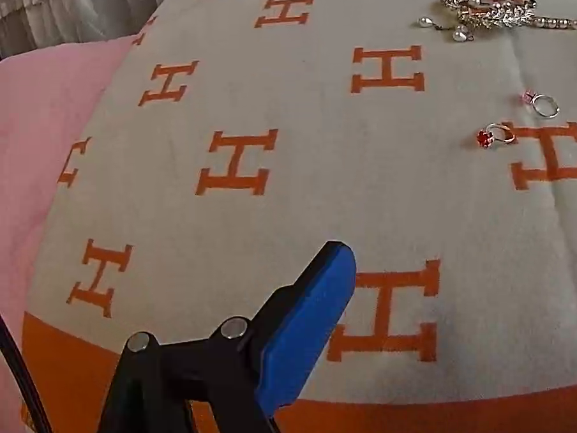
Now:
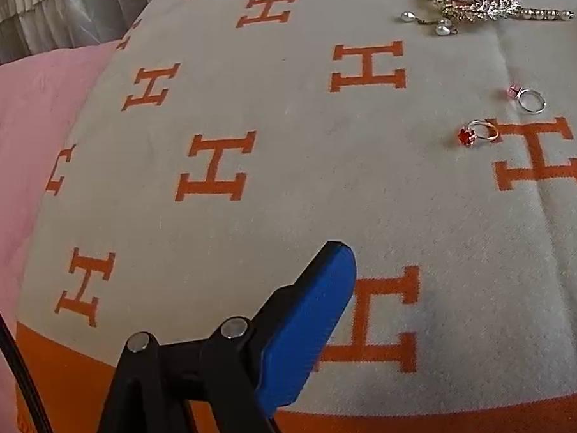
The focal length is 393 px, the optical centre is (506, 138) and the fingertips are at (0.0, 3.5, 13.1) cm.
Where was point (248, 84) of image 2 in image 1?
[269, 83]
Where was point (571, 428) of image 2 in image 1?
out of view
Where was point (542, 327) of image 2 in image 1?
[555, 319]
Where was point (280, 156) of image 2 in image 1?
[302, 153]
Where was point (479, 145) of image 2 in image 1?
[496, 147]
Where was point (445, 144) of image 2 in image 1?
[464, 145]
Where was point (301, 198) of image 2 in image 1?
[323, 195]
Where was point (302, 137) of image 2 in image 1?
[324, 136]
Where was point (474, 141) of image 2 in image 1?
[492, 143]
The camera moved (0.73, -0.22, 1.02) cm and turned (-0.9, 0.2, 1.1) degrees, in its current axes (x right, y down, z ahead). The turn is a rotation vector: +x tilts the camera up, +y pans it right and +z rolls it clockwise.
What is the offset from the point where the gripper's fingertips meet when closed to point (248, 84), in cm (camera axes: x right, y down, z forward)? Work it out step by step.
Same point in image 1: (269, 83)
Lens distortion: too large to triangulate
Depth ≈ 20.5 cm
Right of the camera ≈ -16.1 cm
Down from the camera ≈ -3.3 cm
From the fingertips = (right, down, depth) - fingertips = (-16.1, -3.3, 20.5) - (0.0, 3.5, 13.1) = (-16.1, -6.8, 7.4) cm
Would the fingertips close on that exact spot? no
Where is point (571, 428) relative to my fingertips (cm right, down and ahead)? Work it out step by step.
Same point in image 1: out of view, so can't triangulate
Depth ≈ 11.9 cm
Right of the camera ≈ 2.5 cm
Down from the camera ≈ 11.1 cm
From the fingertips = (right, down, depth) - fingertips = (2.5, 11.1, 11.9) - (0.0, 3.5, 13.1) = (2.5, 7.6, -1.2) cm
Would the fingertips close on that exact spot? no
